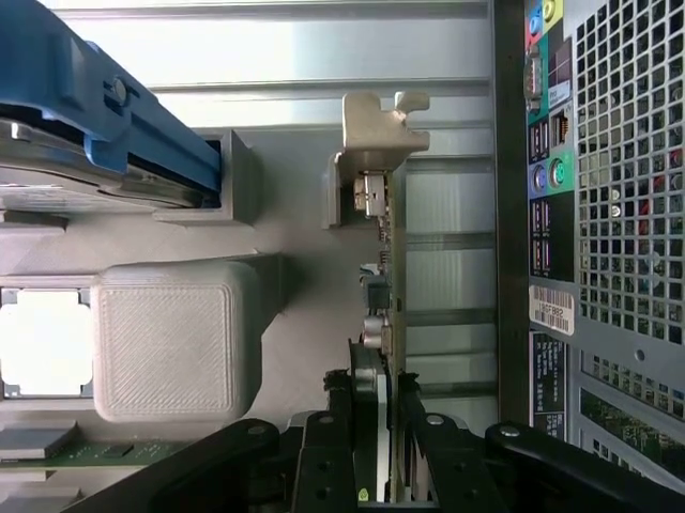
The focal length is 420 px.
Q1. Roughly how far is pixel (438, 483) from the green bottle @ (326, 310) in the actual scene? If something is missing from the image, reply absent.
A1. absent

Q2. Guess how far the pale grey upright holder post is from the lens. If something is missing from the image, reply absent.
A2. Roughly 2.9 in.

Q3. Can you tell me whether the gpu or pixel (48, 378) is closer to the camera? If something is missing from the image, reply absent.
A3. The gpu is closer to the camera.

